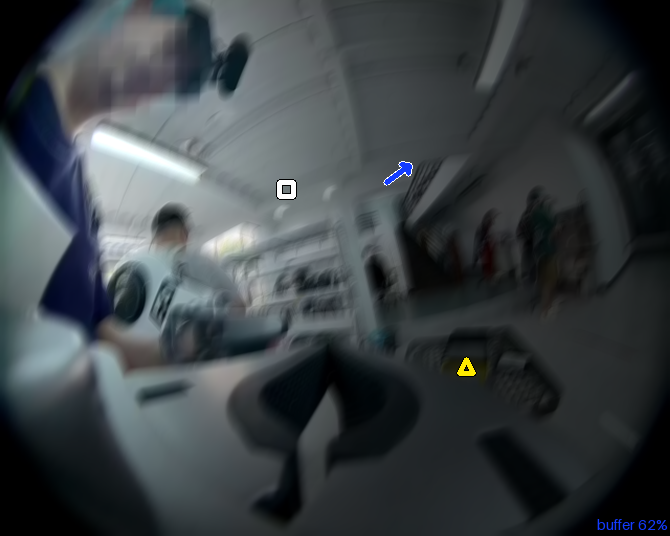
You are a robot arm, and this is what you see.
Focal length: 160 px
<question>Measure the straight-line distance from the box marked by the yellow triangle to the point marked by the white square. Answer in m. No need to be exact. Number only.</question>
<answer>3.0</answer>
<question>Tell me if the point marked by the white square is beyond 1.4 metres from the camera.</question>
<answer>yes</answer>
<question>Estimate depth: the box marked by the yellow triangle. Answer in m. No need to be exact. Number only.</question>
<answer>0.5</answer>
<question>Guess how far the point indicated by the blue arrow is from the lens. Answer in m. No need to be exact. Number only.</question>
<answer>2.1</answer>
